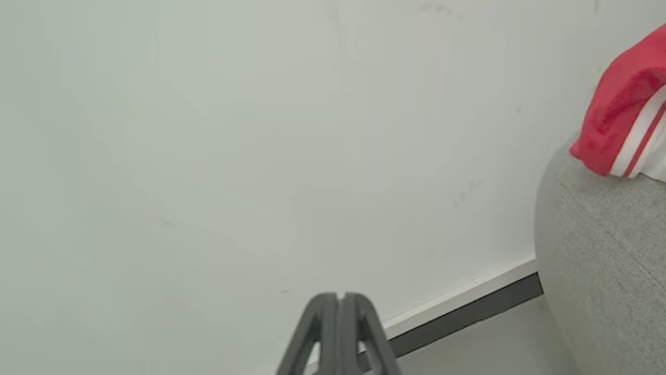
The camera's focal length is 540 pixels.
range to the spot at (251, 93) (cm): 65.8
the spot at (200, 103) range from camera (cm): 66.3
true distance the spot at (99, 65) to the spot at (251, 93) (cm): 17.3
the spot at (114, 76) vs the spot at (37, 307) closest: spot at (114, 76)
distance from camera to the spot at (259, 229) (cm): 72.7
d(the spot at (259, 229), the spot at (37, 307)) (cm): 35.9
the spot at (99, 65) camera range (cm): 64.5
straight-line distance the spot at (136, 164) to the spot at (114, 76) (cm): 10.6
